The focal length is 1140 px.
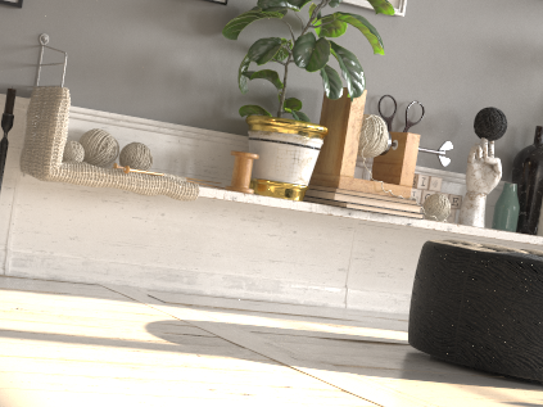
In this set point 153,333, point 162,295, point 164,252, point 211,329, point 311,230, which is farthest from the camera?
point 311,230

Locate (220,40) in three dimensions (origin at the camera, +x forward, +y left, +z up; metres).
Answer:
(4.14, 0.19, 0.59)

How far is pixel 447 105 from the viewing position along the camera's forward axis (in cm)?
464

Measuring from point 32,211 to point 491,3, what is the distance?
82.5 inches

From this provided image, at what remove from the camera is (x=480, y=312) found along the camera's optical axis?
10.2 ft

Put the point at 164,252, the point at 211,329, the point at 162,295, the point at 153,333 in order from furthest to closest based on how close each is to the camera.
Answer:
the point at 164,252
the point at 162,295
the point at 211,329
the point at 153,333

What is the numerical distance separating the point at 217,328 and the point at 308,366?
0.53 m

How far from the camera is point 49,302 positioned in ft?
10.6

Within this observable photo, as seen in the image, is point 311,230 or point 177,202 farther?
point 311,230

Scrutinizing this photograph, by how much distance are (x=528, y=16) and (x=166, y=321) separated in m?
2.38

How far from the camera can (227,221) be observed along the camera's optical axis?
166 inches

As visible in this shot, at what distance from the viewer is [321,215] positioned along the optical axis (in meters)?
4.40

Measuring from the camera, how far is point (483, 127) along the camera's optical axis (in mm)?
4504

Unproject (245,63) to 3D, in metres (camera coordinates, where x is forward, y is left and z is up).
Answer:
(4.03, 0.09, 0.50)

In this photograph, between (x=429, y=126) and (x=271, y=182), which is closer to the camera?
(x=271, y=182)

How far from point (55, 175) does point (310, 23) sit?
3.49 ft

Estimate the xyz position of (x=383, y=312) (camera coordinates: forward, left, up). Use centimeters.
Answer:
(452, -44, -43)

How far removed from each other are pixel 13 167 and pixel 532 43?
89.9 inches

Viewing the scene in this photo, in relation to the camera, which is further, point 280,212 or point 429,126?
point 429,126

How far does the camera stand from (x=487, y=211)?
479cm

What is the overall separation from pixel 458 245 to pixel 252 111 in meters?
1.12

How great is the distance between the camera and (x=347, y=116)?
4.13 meters

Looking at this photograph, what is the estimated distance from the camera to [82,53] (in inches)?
153
